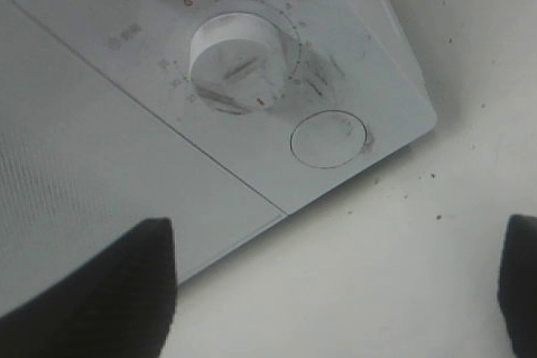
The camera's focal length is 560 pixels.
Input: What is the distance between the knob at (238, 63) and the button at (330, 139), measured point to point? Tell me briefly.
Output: Roughly 2.8 inches.
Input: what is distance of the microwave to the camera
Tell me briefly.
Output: That's 9.7 inches.
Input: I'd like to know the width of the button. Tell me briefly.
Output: roughly 1.4 inches
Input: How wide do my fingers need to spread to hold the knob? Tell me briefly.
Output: It's about 1.4 inches across.
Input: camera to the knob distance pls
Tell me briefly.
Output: Somewhere near 8.1 inches.
